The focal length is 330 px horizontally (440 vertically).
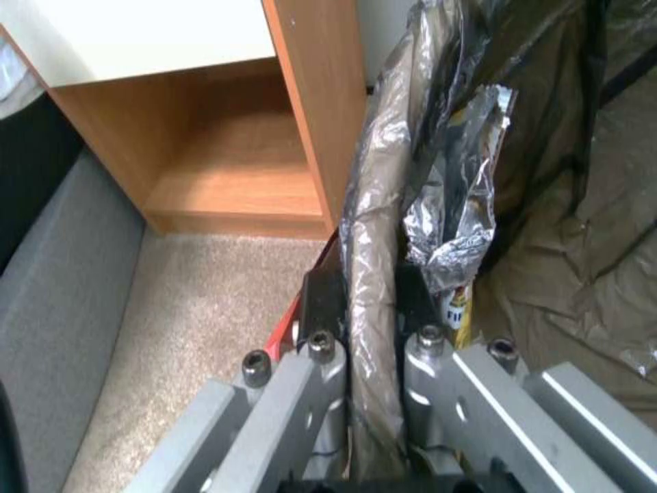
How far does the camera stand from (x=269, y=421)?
0.247ft

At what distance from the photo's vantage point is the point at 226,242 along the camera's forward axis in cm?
60.8

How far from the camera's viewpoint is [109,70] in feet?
1.273

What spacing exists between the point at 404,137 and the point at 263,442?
0.271 feet

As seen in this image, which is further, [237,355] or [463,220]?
[237,355]

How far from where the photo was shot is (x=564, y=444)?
0.066 metres

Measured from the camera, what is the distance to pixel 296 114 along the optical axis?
1.271 ft

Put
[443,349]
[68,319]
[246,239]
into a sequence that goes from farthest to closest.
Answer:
1. [246,239]
2. [68,319]
3. [443,349]

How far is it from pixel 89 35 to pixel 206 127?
30.3 cm

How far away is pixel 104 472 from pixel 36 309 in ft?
0.640

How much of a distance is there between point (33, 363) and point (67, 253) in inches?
4.61

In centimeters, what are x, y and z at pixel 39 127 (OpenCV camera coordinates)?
(-37.9, -11.9, 43.2)

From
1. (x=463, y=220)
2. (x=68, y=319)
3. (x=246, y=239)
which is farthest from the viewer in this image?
(x=246, y=239)

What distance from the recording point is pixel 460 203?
132 mm

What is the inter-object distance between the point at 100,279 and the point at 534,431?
2.014 ft

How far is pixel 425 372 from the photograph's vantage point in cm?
9.5

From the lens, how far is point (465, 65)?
125 mm

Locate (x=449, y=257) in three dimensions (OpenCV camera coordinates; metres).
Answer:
(0.048, 0.003, 0.132)

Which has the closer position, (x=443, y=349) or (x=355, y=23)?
(x=443, y=349)

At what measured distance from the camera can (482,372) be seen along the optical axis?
8.2 cm

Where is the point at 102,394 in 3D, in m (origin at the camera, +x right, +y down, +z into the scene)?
(-0.358, 0.173, 0.523)

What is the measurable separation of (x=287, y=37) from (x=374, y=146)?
10.08 inches
